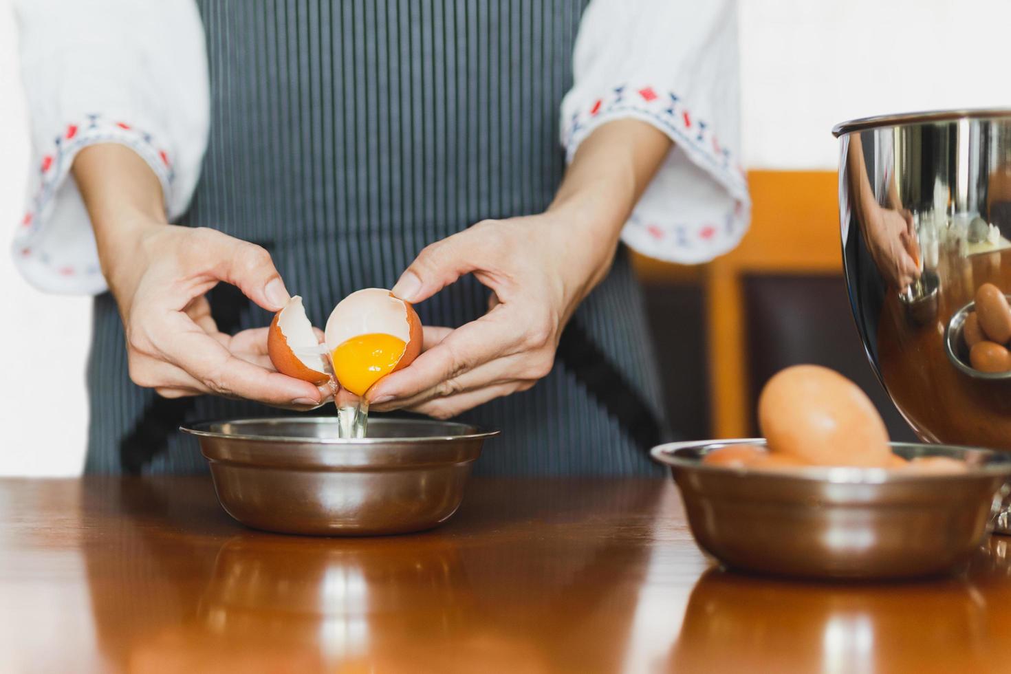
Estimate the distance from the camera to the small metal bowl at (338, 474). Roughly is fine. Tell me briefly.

71 cm or so.

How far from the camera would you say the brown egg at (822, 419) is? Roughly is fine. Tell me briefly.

65 cm.

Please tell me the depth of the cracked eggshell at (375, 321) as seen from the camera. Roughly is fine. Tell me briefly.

I'd estimate 80 cm.

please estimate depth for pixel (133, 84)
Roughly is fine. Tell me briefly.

Estimated at 105 cm.

